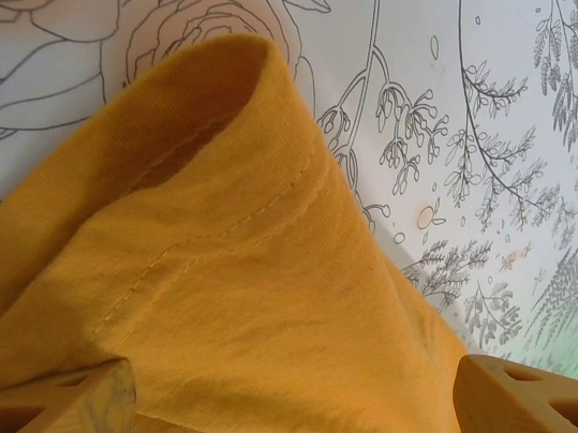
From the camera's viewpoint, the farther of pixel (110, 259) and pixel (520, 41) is pixel (520, 41).
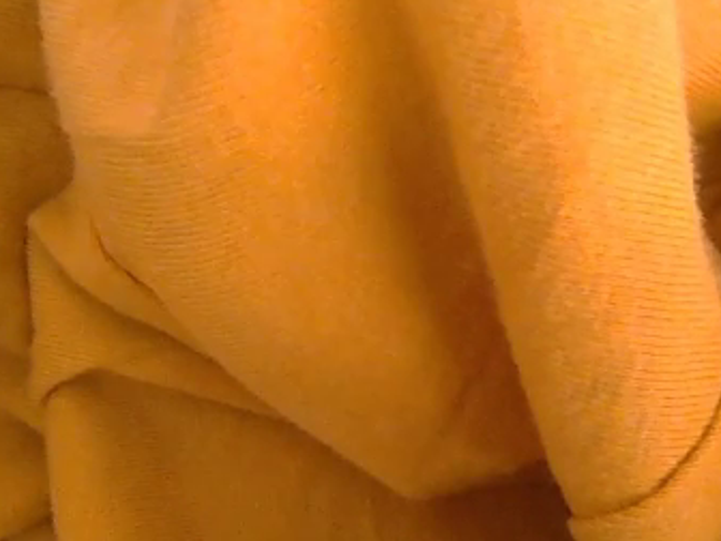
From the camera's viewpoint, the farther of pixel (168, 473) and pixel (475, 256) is pixel (168, 473).
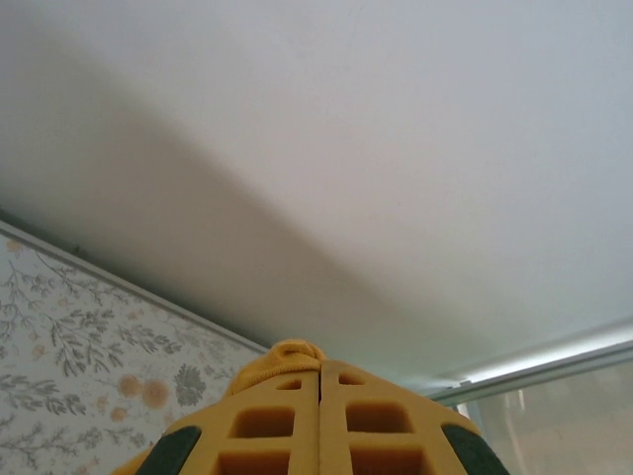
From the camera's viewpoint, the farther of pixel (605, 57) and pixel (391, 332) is pixel (391, 332).
